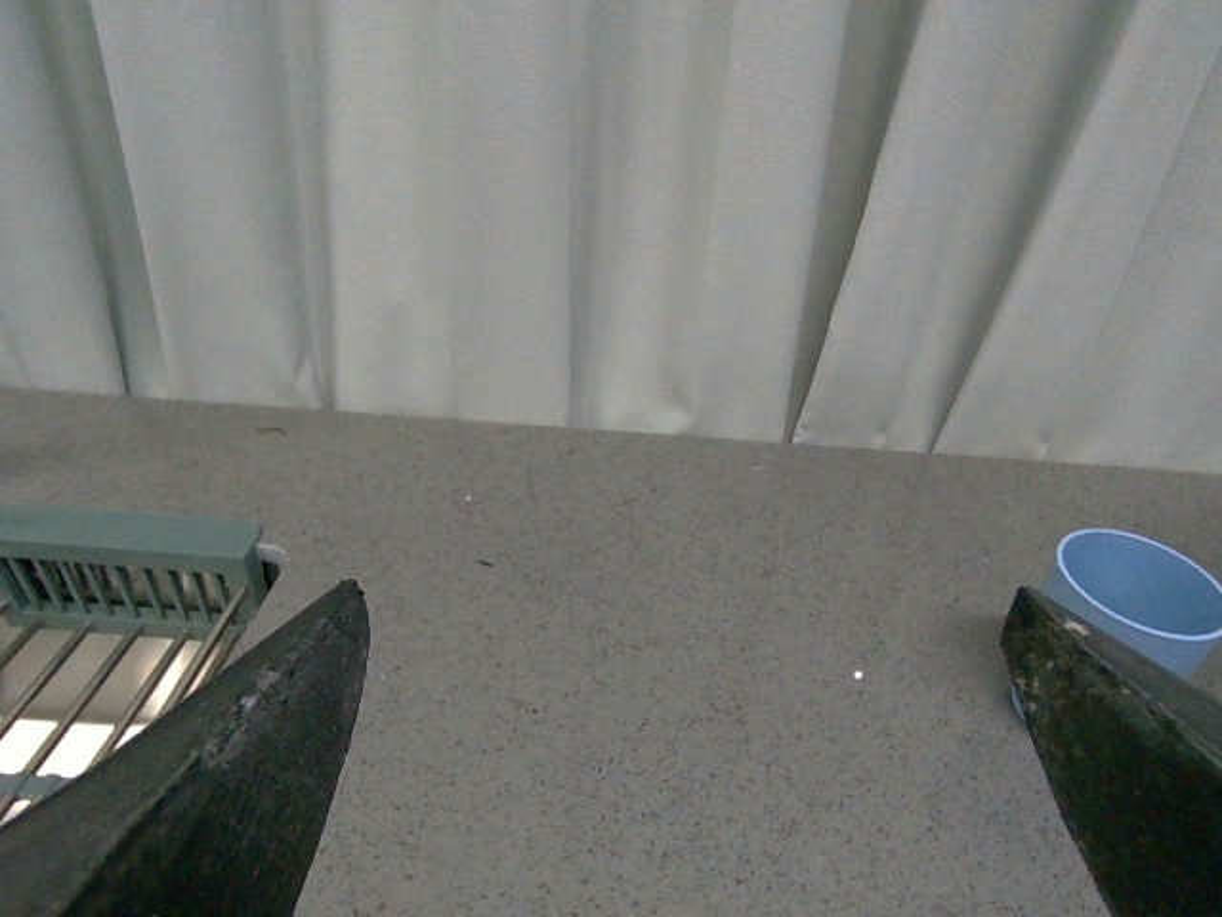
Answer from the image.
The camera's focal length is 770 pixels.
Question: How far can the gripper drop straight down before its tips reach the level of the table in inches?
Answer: 10.7 in

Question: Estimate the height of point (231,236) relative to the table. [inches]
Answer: 5.9 in

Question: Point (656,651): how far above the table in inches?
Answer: 0.0 in

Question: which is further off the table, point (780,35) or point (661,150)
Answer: point (780,35)

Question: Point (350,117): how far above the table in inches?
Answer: 9.6 in

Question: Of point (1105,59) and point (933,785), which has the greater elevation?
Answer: point (1105,59)

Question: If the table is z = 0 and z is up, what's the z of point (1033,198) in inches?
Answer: 8.7 in

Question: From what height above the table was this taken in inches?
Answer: 13.5 in

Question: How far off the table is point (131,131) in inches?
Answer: 8.9 in

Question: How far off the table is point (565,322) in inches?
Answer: 4.0 in

